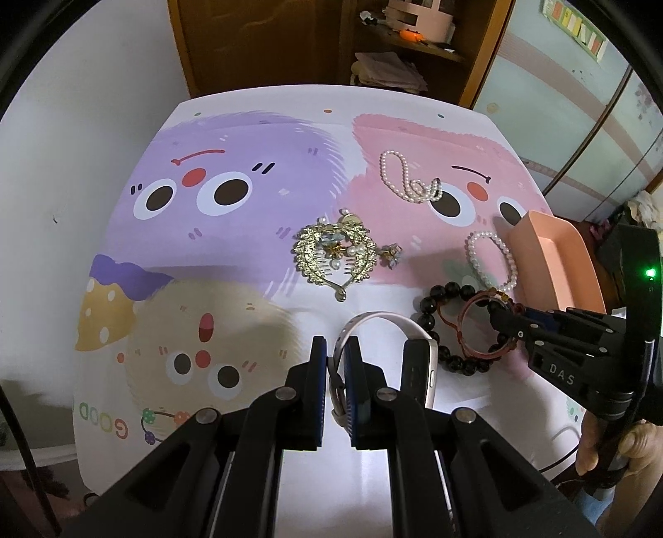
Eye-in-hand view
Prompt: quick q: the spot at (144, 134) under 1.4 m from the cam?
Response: yes

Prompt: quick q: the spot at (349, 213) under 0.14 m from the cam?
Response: no

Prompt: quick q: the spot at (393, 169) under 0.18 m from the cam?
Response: no

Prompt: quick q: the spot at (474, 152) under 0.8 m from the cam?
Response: yes

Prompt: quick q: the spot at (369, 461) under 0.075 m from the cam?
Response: no

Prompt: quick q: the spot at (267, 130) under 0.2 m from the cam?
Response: no

